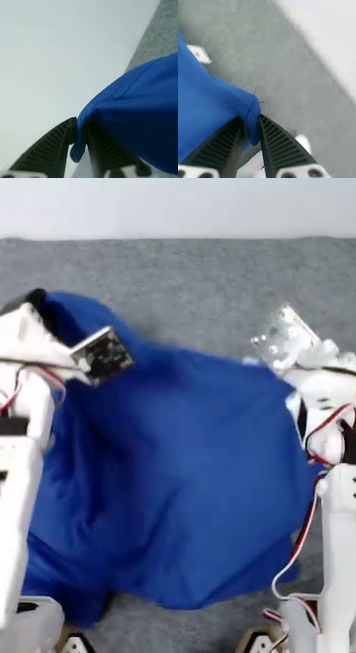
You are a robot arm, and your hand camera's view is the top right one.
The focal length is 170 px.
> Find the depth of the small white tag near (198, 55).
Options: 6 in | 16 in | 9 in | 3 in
9 in
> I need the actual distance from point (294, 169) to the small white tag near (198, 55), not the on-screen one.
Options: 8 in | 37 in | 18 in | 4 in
8 in
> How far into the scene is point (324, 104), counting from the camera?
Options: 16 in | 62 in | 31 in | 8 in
16 in
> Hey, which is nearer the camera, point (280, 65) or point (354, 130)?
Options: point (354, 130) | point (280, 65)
point (280, 65)
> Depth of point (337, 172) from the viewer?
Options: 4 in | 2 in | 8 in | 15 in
15 in
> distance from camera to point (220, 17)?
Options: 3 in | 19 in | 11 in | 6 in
11 in
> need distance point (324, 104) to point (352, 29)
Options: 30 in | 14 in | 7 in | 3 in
7 in
